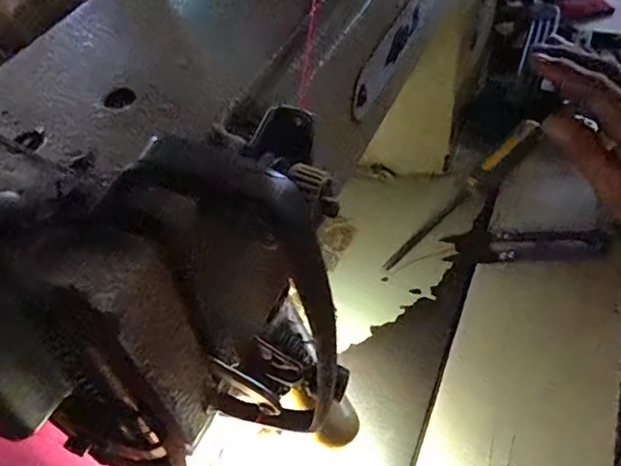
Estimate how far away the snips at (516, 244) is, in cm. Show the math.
Opposite edges: (441, 241), (612, 238)
Actual size across the line of sight ≈ 11.4 cm
Apparent size = √((612 - 441)² + (241 - 238)²) = 171 px
Focal length ≈ 550 px
Distance from the camera = focal length · actual size / apparent size = 550 · 11.4 / 171 = 36.7 cm
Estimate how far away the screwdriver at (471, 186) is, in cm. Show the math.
Opposite edges: (385, 270), (539, 124)
Actual size across the line of sight ≈ 14.7 cm
Apparent size = √((539 - 385)² + (270 - 124)²) = 212 px
Distance from the camera = focal length · actual size / apparent size = 550 · 14.7 / 212 = 38.1 cm
